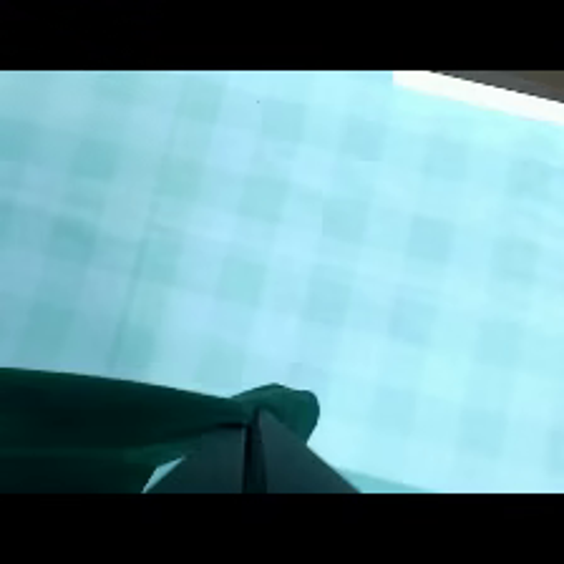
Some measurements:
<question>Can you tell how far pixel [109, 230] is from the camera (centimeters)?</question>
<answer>Roughly 53.9 centimeters</answer>
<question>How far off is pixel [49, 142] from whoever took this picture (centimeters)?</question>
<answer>Roughly 54.9 centimeters</answer>
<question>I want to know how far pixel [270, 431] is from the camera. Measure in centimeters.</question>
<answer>Roughly 17.3 centimeters</answer>
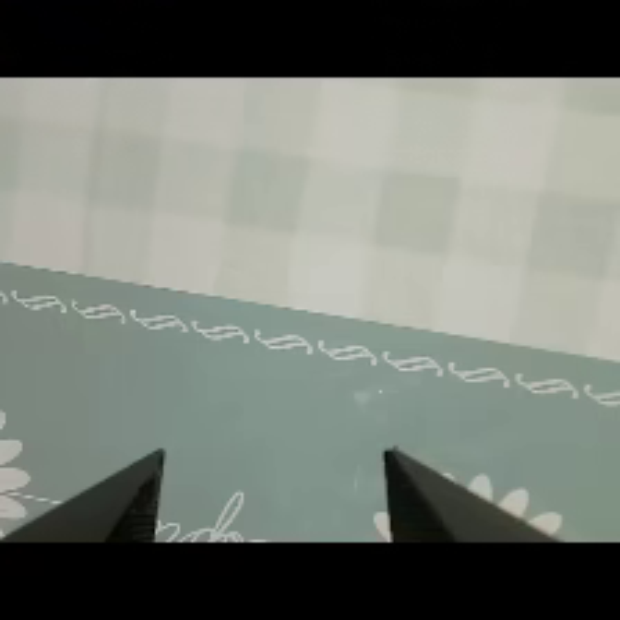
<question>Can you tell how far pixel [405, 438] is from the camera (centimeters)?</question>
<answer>Roughly 35.1 centimeters</answer>
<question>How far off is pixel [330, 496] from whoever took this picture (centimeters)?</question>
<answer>Roughly 36.0 centimeters</answer>
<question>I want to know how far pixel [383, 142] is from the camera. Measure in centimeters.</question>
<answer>Roughly 33.5 centimeters</answer>
